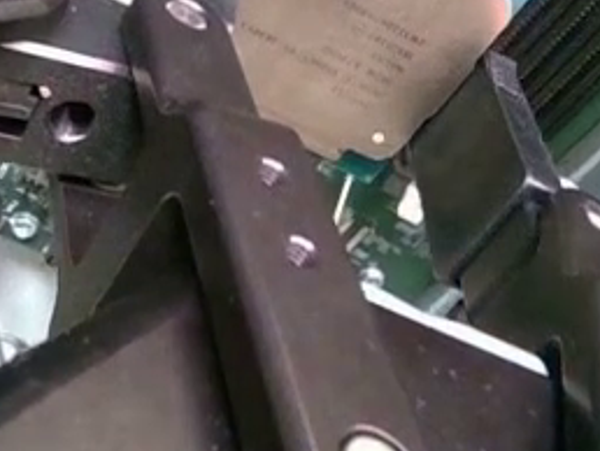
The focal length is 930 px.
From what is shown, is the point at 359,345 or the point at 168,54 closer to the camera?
the point at 359,345

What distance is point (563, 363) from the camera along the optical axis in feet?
0.321

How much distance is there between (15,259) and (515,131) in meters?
0.197

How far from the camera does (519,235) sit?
0.127 meters

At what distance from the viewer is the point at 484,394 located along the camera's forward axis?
3.50 inches

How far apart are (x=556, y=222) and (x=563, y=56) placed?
11.7 centimetres

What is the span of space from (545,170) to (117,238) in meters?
0.064

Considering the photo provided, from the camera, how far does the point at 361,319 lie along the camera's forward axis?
0.077 meters

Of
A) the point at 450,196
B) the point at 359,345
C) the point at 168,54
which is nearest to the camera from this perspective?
the point at 359,345

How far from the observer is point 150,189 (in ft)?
0.305

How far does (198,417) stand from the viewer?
0.228 ft

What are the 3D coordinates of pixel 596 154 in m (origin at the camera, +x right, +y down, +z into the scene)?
(0.077, -0.019, 0.242)

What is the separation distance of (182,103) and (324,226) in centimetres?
2.1

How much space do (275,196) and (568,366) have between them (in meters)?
0.036

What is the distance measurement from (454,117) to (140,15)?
2.47 inches

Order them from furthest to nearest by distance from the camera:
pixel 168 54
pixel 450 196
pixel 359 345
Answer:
1. pixel 450 196
2. pixel 168 54
3. pixel 359 345

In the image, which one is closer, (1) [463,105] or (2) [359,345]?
(2) [359,345]

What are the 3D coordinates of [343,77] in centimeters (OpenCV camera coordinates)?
(0.7, -2.4, 15.1)

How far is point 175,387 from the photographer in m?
0.070

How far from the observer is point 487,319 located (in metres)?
0.125

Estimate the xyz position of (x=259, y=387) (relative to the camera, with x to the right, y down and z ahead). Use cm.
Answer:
(-0.3, 1.1, 6.8)

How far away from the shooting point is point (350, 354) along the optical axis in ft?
0.240
